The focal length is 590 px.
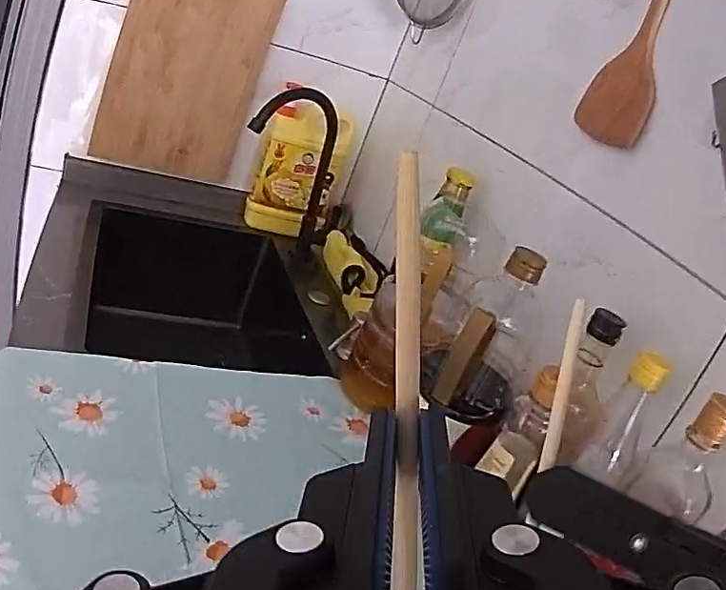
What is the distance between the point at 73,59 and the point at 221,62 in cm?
25.7

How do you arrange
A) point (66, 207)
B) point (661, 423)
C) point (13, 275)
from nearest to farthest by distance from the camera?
point (661, 423), point (66, 207), point (13, 275)

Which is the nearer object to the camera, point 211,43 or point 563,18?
point 563,18

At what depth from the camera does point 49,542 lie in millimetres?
370

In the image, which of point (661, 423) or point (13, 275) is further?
point (13, 275)

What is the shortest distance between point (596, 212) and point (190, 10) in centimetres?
69.8

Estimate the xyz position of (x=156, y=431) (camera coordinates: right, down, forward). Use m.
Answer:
(-0.196, 0.128, 0.523)

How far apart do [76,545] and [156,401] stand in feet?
0.643

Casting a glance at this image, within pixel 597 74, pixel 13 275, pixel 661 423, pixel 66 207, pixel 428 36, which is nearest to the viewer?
pixel 661 423

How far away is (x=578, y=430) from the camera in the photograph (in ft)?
1.531

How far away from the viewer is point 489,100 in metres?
0.749

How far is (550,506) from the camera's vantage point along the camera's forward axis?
6.39 inches

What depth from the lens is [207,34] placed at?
34.35 inches

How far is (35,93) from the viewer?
2.780 feet

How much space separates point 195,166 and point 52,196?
0.275m

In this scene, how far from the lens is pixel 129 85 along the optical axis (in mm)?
871

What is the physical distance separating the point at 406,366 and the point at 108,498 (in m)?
0.404

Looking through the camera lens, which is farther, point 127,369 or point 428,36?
point 428,36

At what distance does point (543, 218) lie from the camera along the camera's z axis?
2.071 ft

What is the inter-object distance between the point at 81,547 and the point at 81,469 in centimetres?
8.2

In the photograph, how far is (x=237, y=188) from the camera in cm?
104.6

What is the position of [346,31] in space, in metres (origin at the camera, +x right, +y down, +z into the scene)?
(-0.035, -0.461, 0.966)

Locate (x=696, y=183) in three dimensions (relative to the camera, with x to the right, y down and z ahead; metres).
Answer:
(0.293, -0.098, 0.453)
